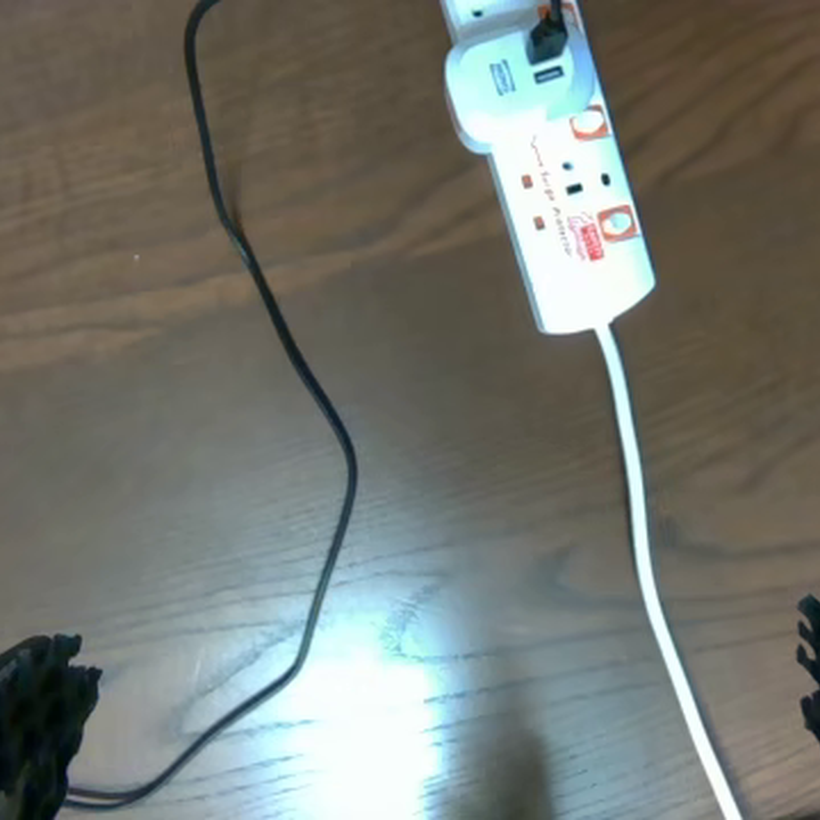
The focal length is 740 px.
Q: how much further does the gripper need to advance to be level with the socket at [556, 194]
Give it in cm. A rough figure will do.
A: 32 cm
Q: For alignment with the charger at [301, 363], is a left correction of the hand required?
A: yes
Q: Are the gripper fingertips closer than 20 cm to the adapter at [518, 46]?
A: no
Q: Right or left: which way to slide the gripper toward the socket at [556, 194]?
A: right
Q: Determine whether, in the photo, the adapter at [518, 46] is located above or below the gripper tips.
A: above
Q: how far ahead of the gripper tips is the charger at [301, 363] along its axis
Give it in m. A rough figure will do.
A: 0.31 m
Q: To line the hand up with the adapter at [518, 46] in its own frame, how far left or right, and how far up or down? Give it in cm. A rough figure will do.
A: 5 cm to the right and 8 cm up
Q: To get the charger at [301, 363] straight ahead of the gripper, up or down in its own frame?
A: down
